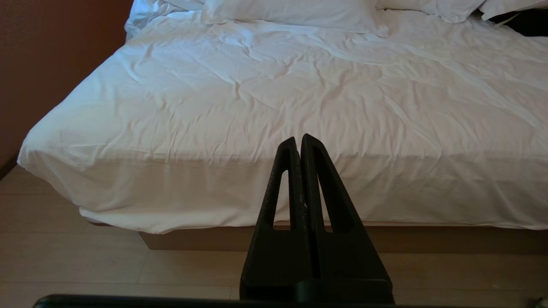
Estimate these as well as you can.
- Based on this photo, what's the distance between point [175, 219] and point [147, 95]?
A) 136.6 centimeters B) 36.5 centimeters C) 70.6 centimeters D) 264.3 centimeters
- B) 36.5 centimeters
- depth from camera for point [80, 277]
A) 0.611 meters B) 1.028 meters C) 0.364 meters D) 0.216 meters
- B) 1.028 meters
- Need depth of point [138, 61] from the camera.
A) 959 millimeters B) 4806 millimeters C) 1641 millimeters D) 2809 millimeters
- A) 959 millimeters
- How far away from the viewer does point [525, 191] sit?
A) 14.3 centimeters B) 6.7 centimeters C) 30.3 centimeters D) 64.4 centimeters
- D) 64.4 centimeters
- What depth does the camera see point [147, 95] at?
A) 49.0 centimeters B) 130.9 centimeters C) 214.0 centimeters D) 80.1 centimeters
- D) 80.1 centimeters
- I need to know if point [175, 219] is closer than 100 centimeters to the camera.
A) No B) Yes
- B) Yes
